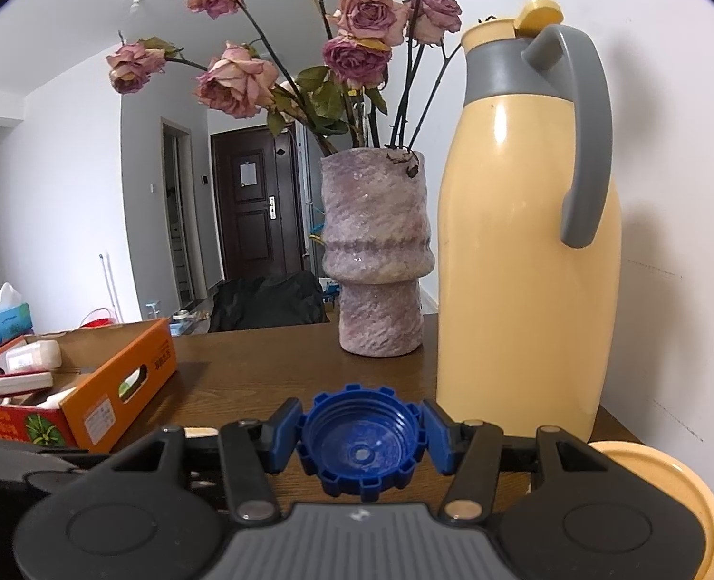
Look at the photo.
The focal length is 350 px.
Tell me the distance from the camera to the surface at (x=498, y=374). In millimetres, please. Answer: 207
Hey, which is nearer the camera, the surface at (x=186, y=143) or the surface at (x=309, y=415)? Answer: surface at (x=309, y=415)
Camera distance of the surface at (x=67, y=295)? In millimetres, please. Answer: 2375
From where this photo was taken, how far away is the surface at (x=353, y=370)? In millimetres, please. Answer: 393
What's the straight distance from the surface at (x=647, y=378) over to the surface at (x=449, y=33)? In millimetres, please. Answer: 884
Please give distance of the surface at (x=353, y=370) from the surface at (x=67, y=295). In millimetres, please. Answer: 3251
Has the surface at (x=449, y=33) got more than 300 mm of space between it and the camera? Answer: yes
